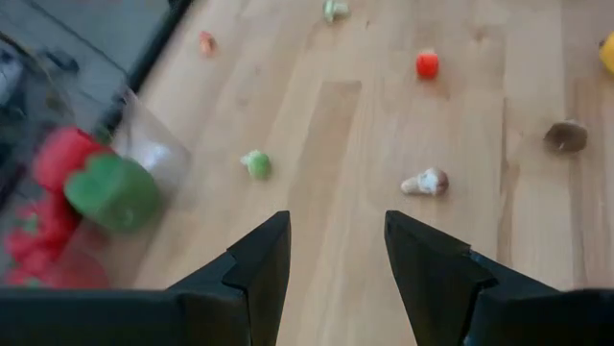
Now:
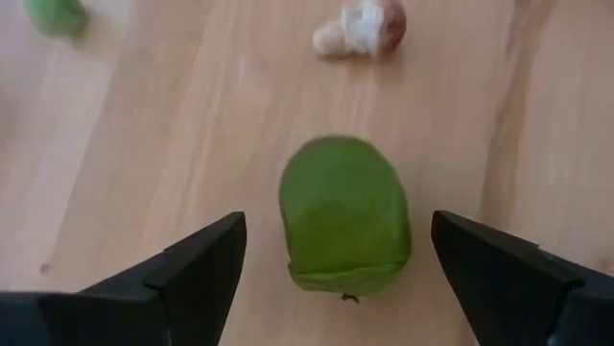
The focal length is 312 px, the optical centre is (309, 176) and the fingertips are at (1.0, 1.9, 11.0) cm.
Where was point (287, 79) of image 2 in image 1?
[388, 204]
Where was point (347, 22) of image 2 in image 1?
[420, 180]
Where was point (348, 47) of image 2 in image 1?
[420, 190]
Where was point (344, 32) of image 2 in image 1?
[419, 184]
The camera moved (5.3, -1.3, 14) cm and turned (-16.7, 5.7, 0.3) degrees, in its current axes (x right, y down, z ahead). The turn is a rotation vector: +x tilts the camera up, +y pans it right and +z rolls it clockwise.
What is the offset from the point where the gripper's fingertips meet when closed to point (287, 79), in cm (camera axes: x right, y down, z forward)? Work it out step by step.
Match in image 1: (388, 204)
Lens distortion: small
Corrected for the turn = (388, 204) rotated by (16.7, -5.7, -0.3) degrees = (356, 112)
Disparity in x = 356 - 287 = 69 px
Pixels from centre = 356 - 309 = 47 px
Depth = (focal length × move right - pixels from centre × move ahead) / disparity = (312 × 5.3 - 47 × 14) / 69 = (1653.6 - 658) / 69 = 995.6 / 69 = 14.4 cm
Right of the camera = (x - centre x) × depth / focal length = (287 - 309) × 14.4 / 312 = -1.0 cm
Down from the camera = (y - centre y) × depth / focal length = (79 - 176) × 14.4 / 312 = -4.5 cm
Offset = (right, down, depth) - fingertips = (-1.0, -4.5, 14.4) - (1.0, 1.9, 11.0) = (-2.0, -6.4, 3.4) cm
If I closed now, would that point be between the fingertips? no
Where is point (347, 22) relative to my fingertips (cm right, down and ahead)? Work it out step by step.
Match in image 1: (420, 180)
Lens distortion: small
Corrected for the turn = (420, 180) rotated by (16.7, -5.7, -0.3) degrees = (389, 87)
Disparity in y = 87 - 22 = 65 px
Pixels from centre = 87 - 176 = -89 px
Depth = (focal length × move down - pixels from centre × move ahead) / disparity = (312 × (-1.3) - (-89) × 14) / 65 = (-405.6 - (-1246)) / 65 = 840.4 / 65 = 12.9 cm
Right of the camera = (x - centre x) × depth / focal length = (347 - 309) × 12.9 / 312 = 1.6 cm
Down from the camera = (y - centre y) × depth / focal length = (22 - 176) × 12.9 / 312 = -6.4 cm
Offset = (right, down, depth) - fingertips = (1.6, -6.4, 12.9) - (1.0, 1.9, 11.0) = (0.6, -8.3, 1.9) cm
If I closed now, would that point be between the fingertips? no
